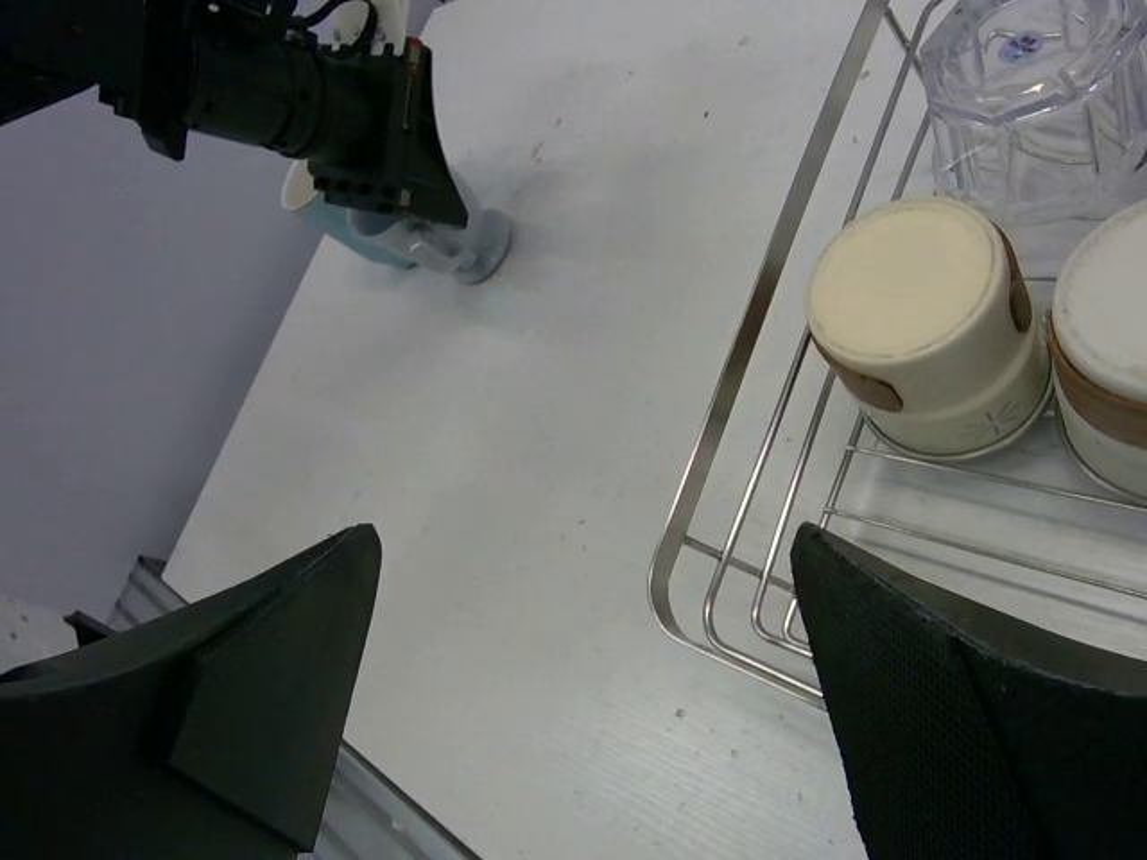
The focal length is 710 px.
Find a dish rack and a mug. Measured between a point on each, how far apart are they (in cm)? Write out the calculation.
Dish rack: at (1009, 529), depth ≈ 28.5 cm
Mug: at (918, 309), depth ≈ 22.4 cm
Difference in the image plane ≈ 10.3 cm
Depth difference = 28.5 − 22.4 = 6.1 cm
Total distance = √(difference in the image plane² + depth difference²) = √(10.3² + 6.1²) = 12.0 cm
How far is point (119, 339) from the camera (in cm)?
67.9
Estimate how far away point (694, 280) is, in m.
0.43
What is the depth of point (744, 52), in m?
0.48
